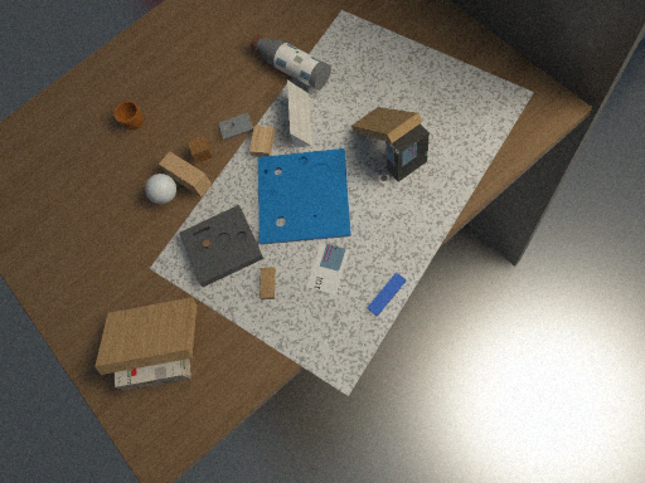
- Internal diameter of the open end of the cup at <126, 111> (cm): 4.2 centimeters
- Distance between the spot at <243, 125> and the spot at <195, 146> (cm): 10.3 centimeters
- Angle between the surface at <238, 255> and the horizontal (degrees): 1°
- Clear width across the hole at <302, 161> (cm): 1.9 centimeters
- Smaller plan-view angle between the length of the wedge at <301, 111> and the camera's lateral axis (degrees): 86°
